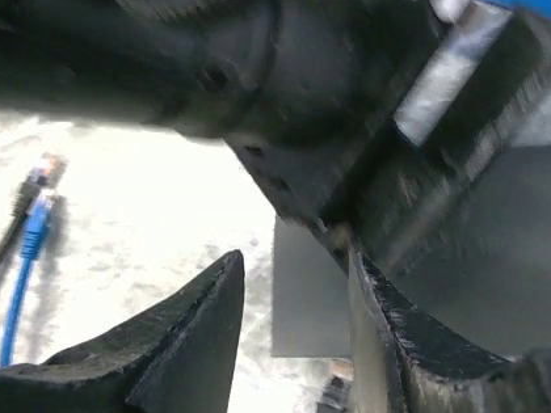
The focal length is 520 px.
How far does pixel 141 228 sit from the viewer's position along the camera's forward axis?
31.1 centimetres

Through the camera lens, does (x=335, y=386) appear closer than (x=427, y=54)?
No

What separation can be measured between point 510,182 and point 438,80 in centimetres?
8.0

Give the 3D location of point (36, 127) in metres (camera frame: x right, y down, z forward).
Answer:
(-0.156, -0.052, 0.348)

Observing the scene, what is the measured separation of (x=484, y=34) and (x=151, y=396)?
286mm

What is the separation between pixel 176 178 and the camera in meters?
0.313

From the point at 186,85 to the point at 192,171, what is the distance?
19.5cm

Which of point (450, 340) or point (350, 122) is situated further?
point (350, 122)

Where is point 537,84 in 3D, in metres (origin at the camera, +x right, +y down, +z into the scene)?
(0.071, -0.033, 0.134)

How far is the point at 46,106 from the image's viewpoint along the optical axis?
4.38 inches

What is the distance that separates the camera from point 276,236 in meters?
0.263

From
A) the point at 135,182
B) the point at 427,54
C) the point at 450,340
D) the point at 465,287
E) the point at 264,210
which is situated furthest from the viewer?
the point at 135,182

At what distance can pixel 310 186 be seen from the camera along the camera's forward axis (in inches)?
6.50

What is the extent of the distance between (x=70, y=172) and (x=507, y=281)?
0.262m

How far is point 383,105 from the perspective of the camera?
5.77 inches

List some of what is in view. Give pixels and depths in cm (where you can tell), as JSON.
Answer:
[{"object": "flat black switch box", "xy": [538, 245], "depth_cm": 23.1}, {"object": "thin blue cable", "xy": [12, 311]}, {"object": "table", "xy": [146, 232], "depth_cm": 31.0}, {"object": "small clear plastic plug", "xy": [36, 206]}]

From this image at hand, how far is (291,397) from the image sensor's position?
0.266 metres

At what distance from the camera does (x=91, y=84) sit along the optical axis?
0.359 ft
